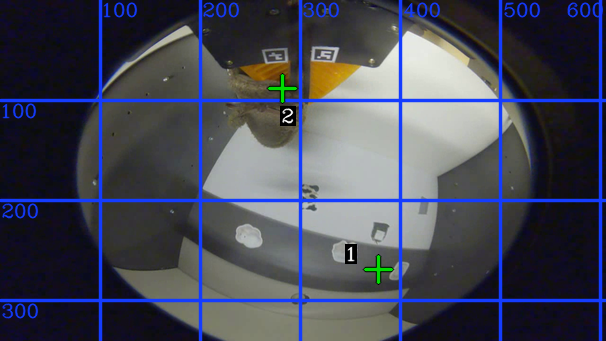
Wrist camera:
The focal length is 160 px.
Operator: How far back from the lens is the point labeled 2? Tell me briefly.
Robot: About 9.8 cm.
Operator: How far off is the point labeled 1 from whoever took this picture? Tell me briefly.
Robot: 18.5 cm from the camera.
